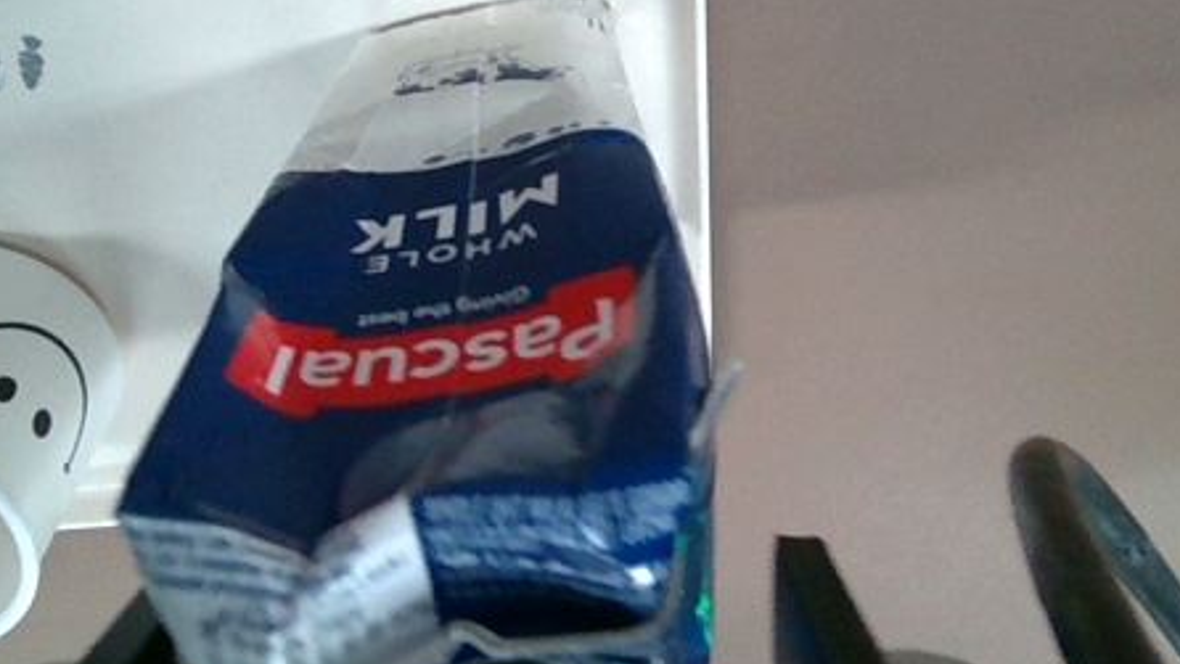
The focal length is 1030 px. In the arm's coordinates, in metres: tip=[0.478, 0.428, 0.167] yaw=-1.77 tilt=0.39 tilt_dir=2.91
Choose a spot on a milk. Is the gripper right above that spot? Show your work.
Milk: at (469, 429)
Spot straight below the gripper: (530, 122)
Error right in the picture ≈ 0.000 m
Error up in the picture ≈ 0.050 m, ignoring height (the point only appears below the landing spot because of the viewpoint)
Picture right, in the arm's axes = (cos(yaw), sin(yaw)) = (cos(-1.77), sin(-1.77)) = (-0.198, -0.980)
Picture up, in the arm's axes = (-sin(yaw), cos(yaw)) = (0.980, -0.198)
Move = error right × picture right + error up × picture up = 0.000 × (-0.198, -0.980) + 0.050 × (0.980, -0.198) = (0.049, -0.010) m
New position = tip + move = (0.478, 0.428) + (0.049, -0.010) = (0.527, 0.418) m
Length of the move = √(0.049² + (-0.010)²) = 0.050 m
Lined up (within 0.02 m)? 0.050 ≥ 0.02, so no
